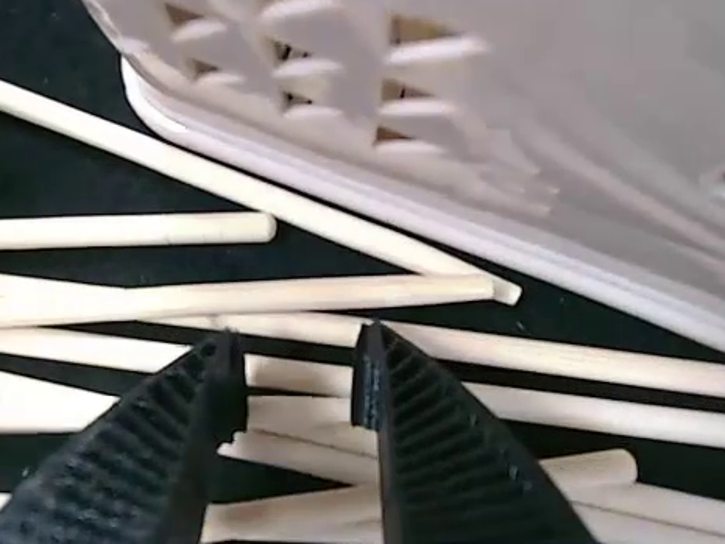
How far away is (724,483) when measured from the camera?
13.1 centimetres

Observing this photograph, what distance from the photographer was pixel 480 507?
3.56 inches

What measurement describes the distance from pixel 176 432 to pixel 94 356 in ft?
0.130

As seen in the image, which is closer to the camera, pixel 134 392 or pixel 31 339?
pixel 134 392

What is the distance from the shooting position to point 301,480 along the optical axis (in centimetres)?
13.0

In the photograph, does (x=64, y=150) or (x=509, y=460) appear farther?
(x=64, y=150)

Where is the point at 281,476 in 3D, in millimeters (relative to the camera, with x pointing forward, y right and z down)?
(130, -15, 38)

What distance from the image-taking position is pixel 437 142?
0.103m

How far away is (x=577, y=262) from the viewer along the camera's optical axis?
0.130m

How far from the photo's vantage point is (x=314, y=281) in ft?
0.432

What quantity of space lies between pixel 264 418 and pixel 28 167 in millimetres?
69

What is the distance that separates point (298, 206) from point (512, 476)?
0.064m

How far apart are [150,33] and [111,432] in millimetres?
59

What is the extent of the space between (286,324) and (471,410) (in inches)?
1.58

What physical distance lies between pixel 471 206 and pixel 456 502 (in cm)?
5.4

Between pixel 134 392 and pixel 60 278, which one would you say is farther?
pixel 60 278

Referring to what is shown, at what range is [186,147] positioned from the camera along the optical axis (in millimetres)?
141

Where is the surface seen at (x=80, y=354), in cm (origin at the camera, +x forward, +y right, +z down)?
(13.2, -5.4, 1.6)

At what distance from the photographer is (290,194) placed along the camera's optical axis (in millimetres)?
136

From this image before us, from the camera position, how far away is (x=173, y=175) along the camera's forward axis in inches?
5.39

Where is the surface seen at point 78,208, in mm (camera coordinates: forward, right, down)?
(137, -57, -13)
